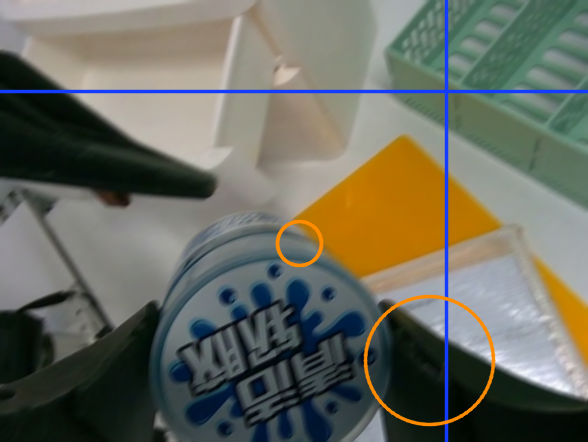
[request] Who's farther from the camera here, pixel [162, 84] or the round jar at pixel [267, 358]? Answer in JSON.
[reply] {"result": "pixel [162, 84]"}
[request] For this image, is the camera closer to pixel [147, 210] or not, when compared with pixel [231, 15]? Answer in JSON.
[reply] {"result": false}
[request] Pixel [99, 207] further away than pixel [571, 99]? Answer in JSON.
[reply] {"result": true}
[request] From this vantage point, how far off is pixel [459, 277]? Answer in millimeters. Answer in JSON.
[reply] {"result_mm": 418}
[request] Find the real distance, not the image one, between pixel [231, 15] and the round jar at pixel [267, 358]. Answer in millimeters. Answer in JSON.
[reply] {"result_mm": 271}
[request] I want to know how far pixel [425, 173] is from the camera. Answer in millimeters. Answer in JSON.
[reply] {"result_mm": 471}
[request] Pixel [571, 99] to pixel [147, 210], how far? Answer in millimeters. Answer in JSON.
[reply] {"result_mm": 483}
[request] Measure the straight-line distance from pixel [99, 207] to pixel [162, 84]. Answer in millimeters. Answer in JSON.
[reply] {"result_mm": 281}
